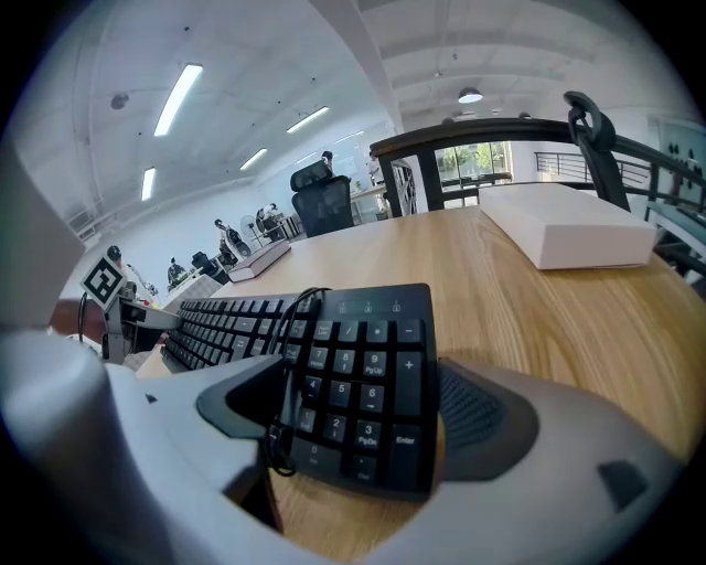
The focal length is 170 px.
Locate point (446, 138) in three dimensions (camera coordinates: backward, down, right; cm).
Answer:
(-39.8, -43.6, 26.9)

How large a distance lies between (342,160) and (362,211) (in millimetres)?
1770

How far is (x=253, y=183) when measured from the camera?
199.11 inches

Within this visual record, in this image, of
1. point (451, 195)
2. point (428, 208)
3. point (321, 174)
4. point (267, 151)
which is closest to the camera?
point (451, 195)

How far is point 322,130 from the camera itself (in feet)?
12.838

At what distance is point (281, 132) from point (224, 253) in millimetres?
3993

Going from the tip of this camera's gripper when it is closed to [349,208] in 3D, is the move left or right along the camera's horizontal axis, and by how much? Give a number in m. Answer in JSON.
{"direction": "left", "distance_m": 0.087}

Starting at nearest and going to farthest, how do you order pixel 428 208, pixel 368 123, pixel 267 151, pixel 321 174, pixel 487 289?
pixel 487 289 → pixel 428 208 → pixel 321 174 → pixel 368 123 → pixel 267 151

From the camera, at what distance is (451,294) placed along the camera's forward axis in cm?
17.5

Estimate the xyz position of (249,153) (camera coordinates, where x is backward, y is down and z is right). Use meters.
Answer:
(-4.117, -4.052, -3.675)

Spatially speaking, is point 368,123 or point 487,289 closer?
point 487,289

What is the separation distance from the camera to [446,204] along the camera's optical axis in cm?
57.7

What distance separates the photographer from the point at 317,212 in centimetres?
127.5

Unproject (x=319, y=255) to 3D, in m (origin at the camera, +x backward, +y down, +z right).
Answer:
(-0.438, -0.057, -0.113)

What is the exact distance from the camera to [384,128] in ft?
12.290

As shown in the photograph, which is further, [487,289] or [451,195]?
[451,195]

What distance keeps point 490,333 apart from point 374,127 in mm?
5631

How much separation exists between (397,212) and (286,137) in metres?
5.858

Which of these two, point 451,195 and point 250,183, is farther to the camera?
point 250,183

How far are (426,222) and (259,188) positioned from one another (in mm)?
6832

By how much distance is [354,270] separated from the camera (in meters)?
0.298

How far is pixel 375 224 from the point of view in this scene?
0.527m

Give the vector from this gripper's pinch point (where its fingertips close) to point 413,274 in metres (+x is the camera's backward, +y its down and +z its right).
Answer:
(-0.127, -0.056, 0.082)

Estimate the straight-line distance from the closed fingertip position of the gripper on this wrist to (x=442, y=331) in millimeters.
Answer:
90

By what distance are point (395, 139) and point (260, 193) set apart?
6.712 metres

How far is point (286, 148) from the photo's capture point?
13.989ft
